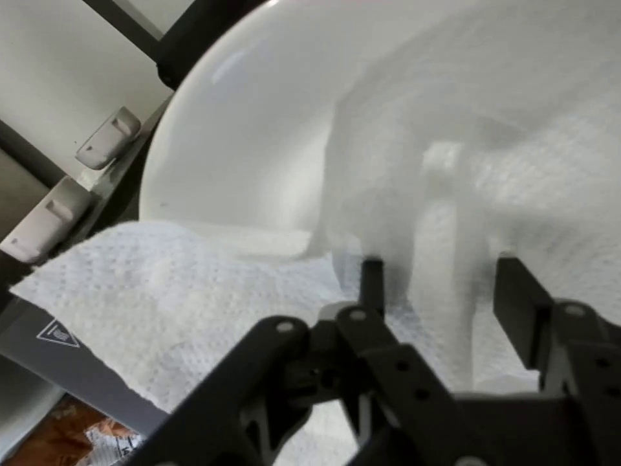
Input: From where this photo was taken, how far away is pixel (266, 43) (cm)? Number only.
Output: 13.0
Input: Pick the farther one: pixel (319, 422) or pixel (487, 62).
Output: pixel (319, 422)
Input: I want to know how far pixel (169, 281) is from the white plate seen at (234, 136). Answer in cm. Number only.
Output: 4.9
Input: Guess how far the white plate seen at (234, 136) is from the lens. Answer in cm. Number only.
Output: 15.1
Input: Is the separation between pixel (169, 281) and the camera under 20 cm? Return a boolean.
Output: True
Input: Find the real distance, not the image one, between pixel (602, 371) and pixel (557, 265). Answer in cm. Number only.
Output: 7.0
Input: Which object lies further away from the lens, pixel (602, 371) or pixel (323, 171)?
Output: pixel (323, 171)
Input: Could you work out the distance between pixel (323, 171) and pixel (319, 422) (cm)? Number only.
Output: 8.4
